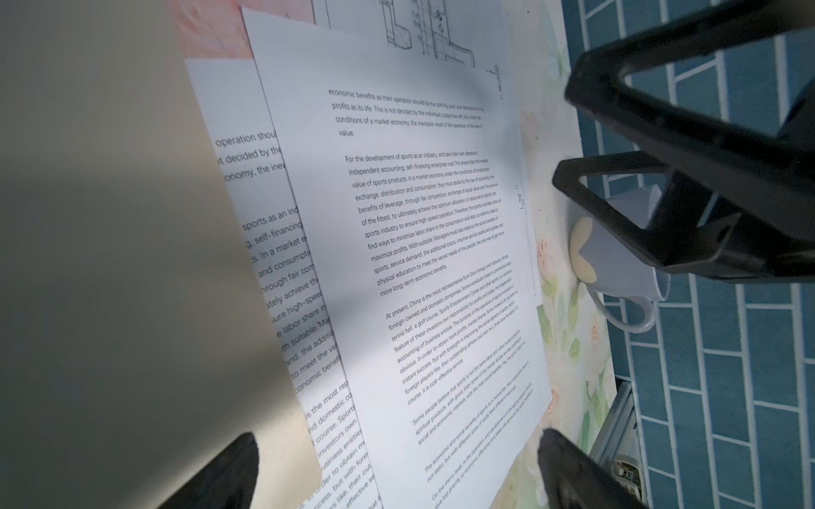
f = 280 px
Q: Suppose the picture is shown in a mirror. Does the white mug seen at (612, 272) then appear on the right? Answer in JSON.
A: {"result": "no"}
Q: If the robot was trying to centre the white mug seen at (612, 272), did its aim overshoot to the right? Answer in JSON.
A: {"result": "no"}
